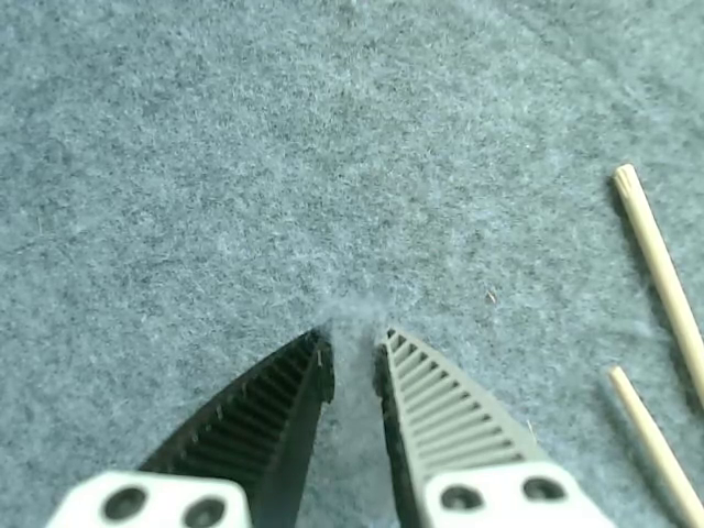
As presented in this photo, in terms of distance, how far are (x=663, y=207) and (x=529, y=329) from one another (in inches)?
2.14

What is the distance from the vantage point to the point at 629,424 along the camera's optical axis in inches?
5.78

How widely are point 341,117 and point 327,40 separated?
0.025 m

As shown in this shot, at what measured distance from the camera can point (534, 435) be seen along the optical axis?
148 mm

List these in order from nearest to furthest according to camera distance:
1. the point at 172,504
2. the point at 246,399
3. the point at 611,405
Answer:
the point at 172,504 < the point at 246,399 < the point at 611,405

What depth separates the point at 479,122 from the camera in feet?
0.505

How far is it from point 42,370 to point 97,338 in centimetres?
2.1

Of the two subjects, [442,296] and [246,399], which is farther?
[442,296]

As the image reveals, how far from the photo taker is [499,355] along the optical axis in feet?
0.491

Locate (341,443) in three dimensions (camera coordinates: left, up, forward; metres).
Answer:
(0.003, -0.054, 0.151)

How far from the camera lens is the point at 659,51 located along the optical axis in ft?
0.498

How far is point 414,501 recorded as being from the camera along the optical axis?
77 mm

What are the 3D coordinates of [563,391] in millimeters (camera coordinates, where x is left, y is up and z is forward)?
(-63, -37, 148)

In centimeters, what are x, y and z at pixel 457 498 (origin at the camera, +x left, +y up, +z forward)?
(-1.6, -3.5, 7.5)

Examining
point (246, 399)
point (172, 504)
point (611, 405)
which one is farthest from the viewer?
point (611, 405)

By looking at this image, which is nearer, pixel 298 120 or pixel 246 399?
pixel 246 399

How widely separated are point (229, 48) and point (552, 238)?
0.386 feet

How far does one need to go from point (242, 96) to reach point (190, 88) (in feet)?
0.056

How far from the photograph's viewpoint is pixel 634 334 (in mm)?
148

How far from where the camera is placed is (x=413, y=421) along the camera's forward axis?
0.095 m

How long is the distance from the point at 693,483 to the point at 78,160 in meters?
0.214

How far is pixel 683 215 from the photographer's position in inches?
5.86

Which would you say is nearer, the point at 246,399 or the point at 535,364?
the point at 246,399
